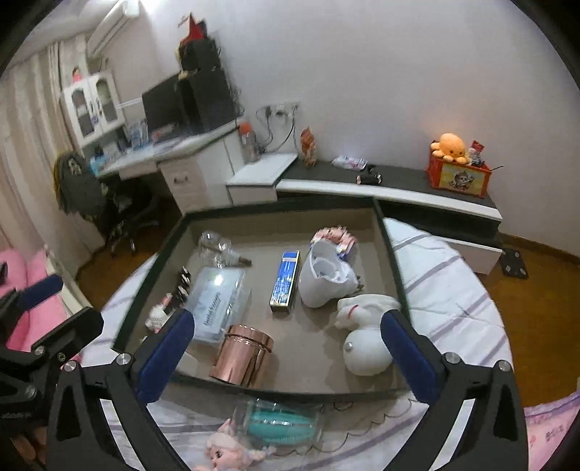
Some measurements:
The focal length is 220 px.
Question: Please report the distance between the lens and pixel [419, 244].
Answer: ~25.8 centimeters

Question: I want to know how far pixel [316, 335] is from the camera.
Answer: ~20.2 centimeters

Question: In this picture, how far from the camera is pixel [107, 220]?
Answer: ~138.3 centimeters

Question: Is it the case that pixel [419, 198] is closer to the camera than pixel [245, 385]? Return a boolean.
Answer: false

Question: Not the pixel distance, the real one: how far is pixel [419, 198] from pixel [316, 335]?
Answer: ~89.7 centimeters

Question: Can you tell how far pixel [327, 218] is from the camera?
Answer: ~29.0 centimeters

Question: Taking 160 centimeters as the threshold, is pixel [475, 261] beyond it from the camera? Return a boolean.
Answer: false

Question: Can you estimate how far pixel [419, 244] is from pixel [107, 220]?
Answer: ~199.7 centimeters

